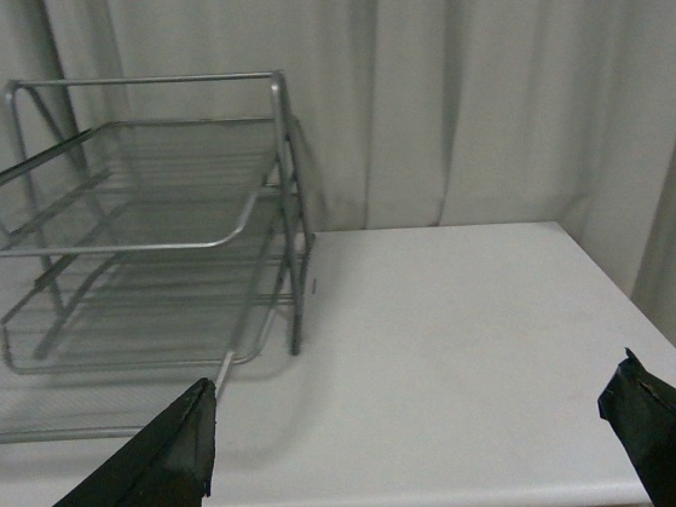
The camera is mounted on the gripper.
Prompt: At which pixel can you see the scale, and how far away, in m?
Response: no scale visible

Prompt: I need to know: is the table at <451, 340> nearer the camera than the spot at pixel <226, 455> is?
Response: no

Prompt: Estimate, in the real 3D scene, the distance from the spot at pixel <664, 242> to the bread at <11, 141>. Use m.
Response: not in this picture

